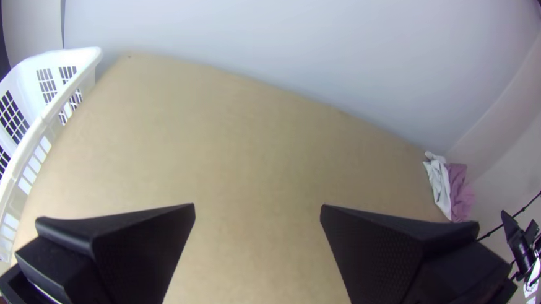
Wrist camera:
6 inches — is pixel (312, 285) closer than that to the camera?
Nope

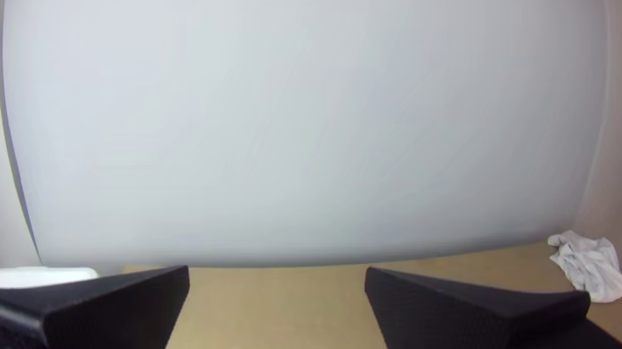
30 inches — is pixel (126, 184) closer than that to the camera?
Yep

